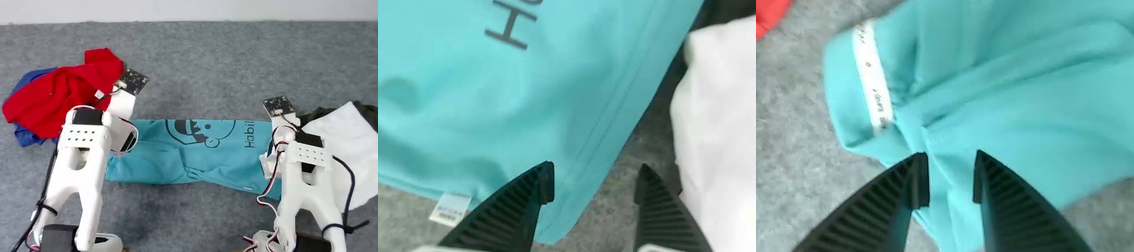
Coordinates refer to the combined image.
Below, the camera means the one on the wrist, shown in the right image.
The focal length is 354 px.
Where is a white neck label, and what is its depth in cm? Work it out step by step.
Position in the image: (874, 81)
Endpoints: (861, 25), (883, 129)
Size in pixels = sqrt((883 - 861)^2 + (129 - 25)^2) = 106 px
Physical size: about 5.1 cm
Distance from the camera = focal length * physical size / size in pixels = 354 * 5.1 / 106 = 17.0 cm
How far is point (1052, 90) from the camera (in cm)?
16.2
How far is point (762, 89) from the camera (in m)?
0.18
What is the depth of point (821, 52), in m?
0.18
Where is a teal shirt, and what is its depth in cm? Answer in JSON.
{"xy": [1053, 73], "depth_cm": 16.2}
